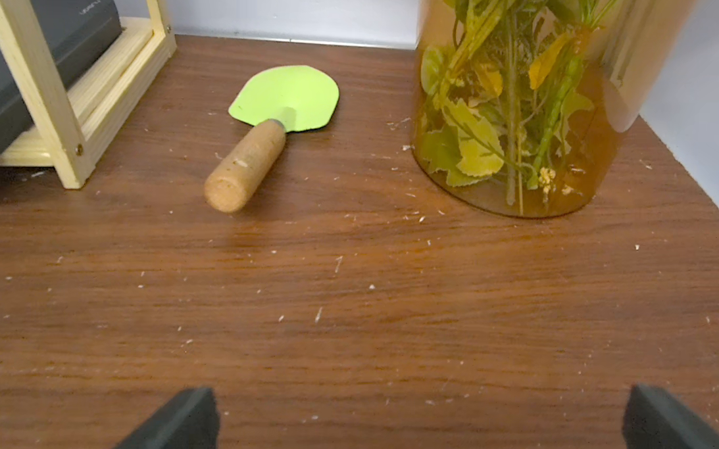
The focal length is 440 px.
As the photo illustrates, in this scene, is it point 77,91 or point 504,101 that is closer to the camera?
point 504,101

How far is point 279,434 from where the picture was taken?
0.630 ft

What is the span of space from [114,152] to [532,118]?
276 mm

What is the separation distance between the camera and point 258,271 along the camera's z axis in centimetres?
25.0

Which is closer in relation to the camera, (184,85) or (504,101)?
(504,101)

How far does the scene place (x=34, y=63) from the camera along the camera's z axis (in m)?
0.230

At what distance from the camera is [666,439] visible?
8.0 centimetres

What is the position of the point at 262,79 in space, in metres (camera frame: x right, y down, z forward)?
(-0.080, -0.115, 0.367)

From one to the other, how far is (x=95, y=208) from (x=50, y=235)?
25mm

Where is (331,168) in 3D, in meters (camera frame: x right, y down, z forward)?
(-0.018, -0.038, 0.314)

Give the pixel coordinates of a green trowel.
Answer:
[272,120]

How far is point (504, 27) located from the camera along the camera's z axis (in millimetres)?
208

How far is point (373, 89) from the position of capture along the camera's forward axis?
39.9 cm

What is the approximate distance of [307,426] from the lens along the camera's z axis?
0.193 m

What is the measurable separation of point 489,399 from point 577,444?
0.038 meters

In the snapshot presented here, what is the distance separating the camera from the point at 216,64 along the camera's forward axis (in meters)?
0.416

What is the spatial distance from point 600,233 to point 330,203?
175 mm
